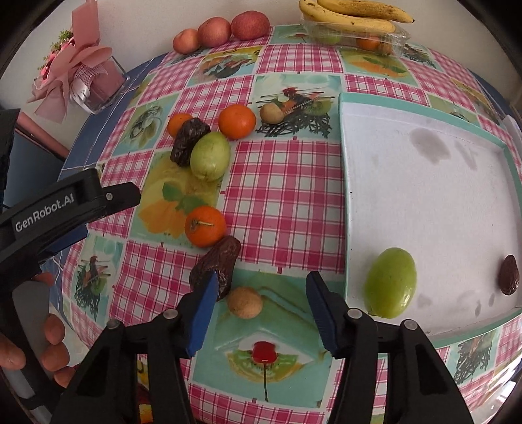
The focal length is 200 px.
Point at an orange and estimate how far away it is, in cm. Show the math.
Pixel: (204, 225)
Endpoints: (188, 239), (221, 213)
Apparent size = sqrt((221 - 188)**2 + (239 - 213)**2) = 42 px
Actual size ~ 3.5 cm
Distance = focal length * actual size / apparent size = 200 * 3.5 / 42 = 16.7 cm
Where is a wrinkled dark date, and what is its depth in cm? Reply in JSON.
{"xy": [217, 262], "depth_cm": 14.6}
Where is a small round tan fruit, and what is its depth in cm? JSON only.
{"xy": [244, 302], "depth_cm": 13.8}
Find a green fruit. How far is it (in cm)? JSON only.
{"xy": [209, 155], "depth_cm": 16.6}
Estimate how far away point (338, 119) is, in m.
0.184
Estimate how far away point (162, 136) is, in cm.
23.7
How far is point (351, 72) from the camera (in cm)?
19.2
